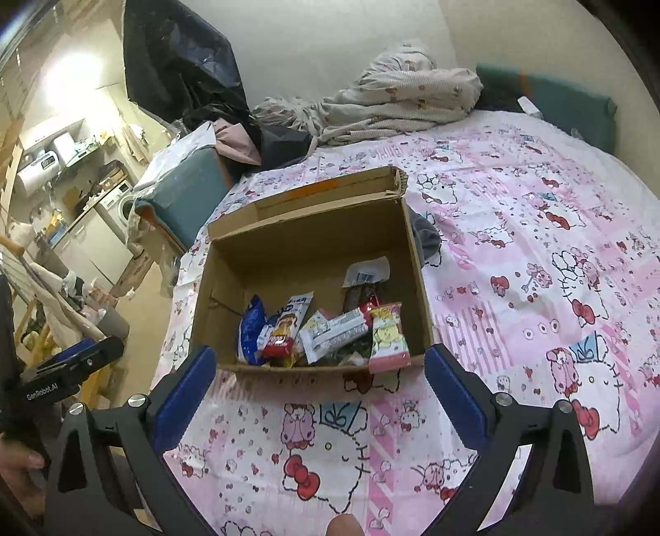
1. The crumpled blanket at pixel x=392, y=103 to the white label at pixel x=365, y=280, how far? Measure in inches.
33.5 in
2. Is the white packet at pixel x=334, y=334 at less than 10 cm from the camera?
No
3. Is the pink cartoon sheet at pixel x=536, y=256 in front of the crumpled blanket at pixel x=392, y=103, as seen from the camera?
Yes
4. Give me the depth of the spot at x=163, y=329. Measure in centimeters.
129.0 cm
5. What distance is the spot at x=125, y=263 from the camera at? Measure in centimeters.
222.1 cm
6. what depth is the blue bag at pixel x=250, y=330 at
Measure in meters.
0.336 m
